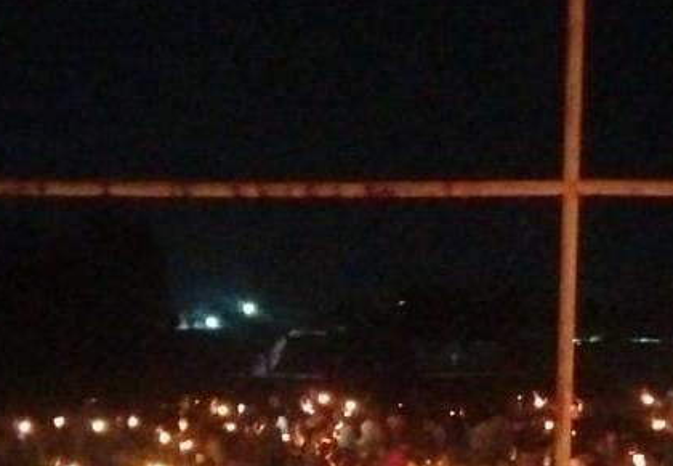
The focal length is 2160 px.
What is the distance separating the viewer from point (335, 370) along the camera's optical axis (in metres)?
48.4

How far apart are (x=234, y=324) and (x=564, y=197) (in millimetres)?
36908

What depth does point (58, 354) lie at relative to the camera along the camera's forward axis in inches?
1747

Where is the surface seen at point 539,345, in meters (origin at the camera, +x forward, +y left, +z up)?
(44.82, -4.21, -2.33)

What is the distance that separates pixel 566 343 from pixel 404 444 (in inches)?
762

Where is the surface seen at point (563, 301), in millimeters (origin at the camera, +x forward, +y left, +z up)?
(4545, -478, -144)

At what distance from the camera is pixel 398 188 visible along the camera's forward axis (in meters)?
4.66

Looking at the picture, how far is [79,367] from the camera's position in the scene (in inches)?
1754

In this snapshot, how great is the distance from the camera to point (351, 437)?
25318mm

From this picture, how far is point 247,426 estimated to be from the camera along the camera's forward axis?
2807cm

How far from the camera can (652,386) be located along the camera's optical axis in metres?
46.3

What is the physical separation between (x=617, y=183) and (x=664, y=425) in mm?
24161

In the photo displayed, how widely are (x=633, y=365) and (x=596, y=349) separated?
1062 centimetres

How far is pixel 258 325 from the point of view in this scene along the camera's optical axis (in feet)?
152

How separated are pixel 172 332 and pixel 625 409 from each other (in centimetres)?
1510

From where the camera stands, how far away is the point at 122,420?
3050 cm

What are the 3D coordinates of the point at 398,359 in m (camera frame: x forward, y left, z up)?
(49.12, -1.40, -2.87)
